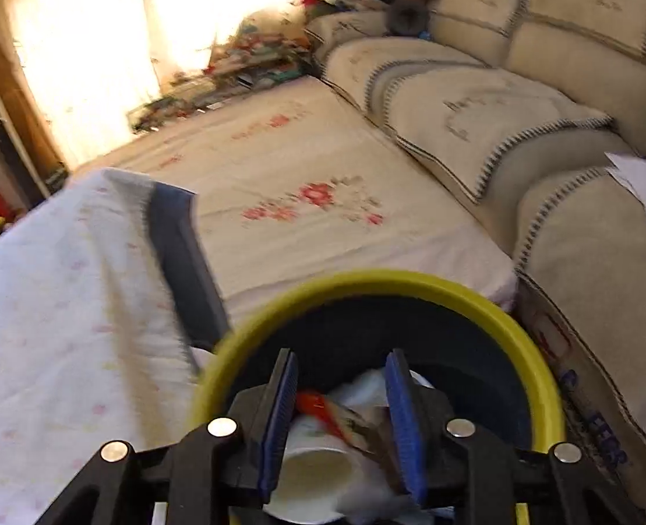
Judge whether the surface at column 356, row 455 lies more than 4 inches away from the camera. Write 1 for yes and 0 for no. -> 1
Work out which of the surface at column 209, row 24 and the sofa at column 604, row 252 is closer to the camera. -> The sofa at column 604, row 252
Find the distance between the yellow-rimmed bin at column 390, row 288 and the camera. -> 10.2 inches
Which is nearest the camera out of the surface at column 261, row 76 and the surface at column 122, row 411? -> The surface at column 122, row 411
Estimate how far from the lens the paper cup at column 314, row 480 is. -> 8.3 inches
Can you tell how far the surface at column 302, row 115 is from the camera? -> 65.5 inches
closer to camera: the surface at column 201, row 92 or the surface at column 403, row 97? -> The surface at column 403, row 97
